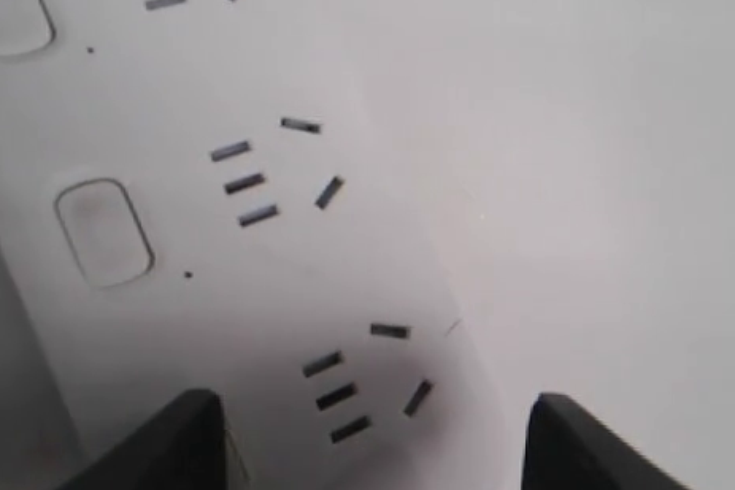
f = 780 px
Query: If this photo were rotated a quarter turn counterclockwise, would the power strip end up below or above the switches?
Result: above
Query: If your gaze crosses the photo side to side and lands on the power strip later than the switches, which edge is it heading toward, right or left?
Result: right
